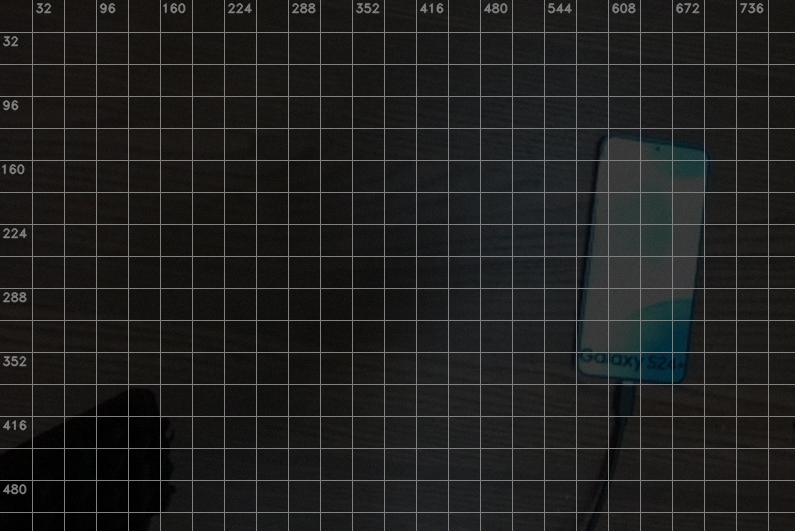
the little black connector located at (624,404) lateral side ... right
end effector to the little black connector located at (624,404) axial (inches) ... 9.5
